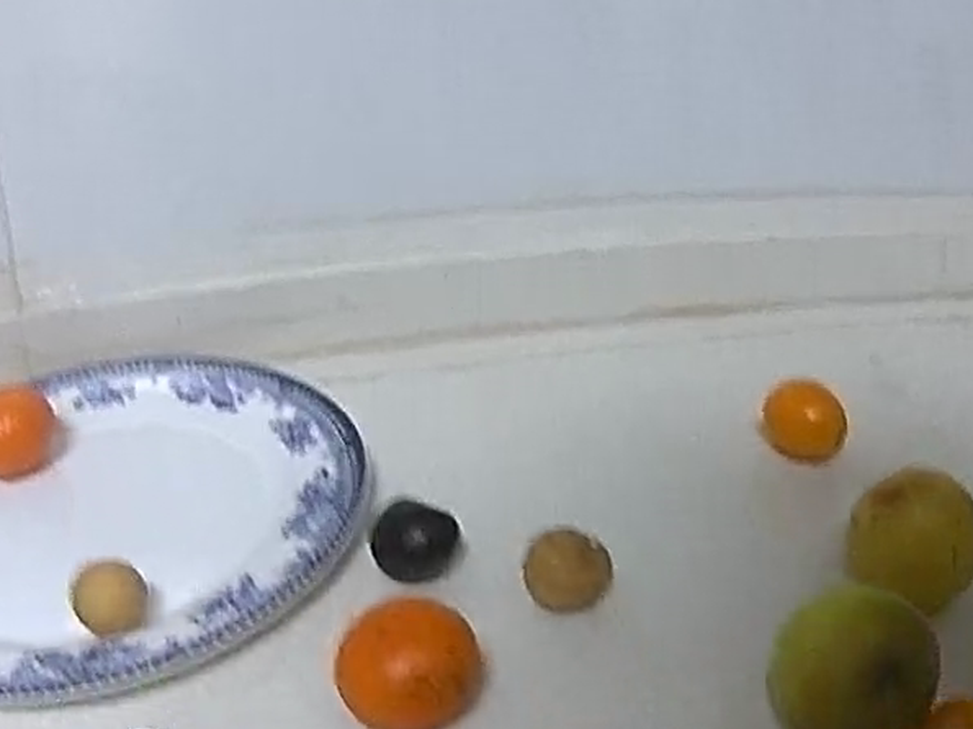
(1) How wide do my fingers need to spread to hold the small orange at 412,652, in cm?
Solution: about 4.1 cm
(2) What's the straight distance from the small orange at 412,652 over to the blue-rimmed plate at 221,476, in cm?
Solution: about 16.0 cm
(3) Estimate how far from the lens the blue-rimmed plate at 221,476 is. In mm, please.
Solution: about 391 mm
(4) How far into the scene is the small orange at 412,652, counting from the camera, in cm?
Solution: about 27.2 cm
